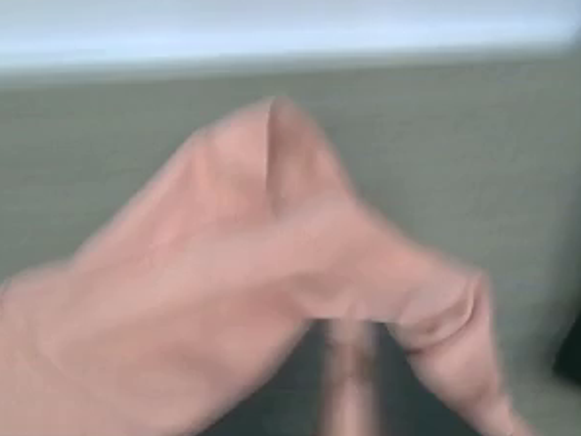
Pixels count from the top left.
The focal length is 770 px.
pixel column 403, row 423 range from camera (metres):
0.092
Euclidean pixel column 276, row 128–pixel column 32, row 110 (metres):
0.112
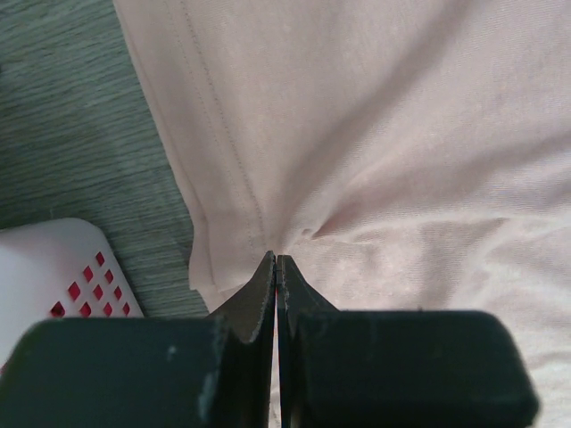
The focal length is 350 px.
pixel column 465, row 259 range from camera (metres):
0.167
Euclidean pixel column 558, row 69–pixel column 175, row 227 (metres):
0.180
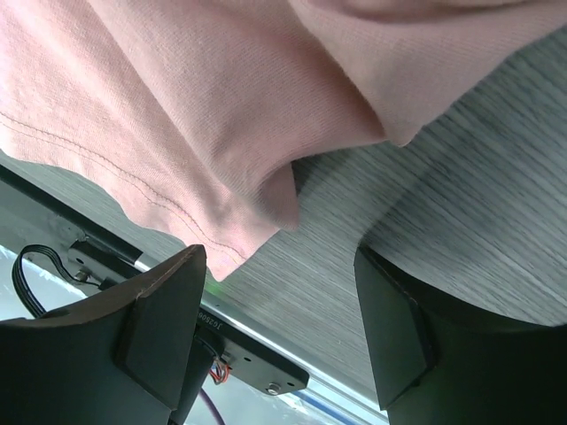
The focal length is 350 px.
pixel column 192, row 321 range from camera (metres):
0.131
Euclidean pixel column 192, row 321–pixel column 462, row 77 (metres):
0.117
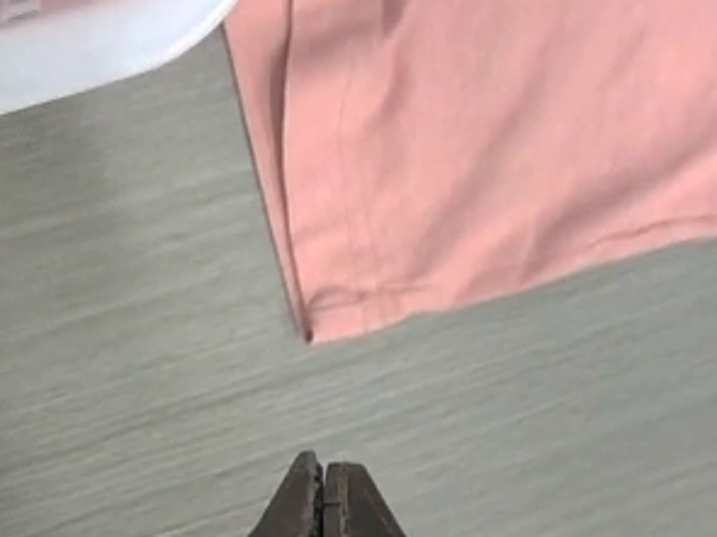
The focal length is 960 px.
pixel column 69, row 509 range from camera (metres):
0.309
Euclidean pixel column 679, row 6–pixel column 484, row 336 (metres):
0.124
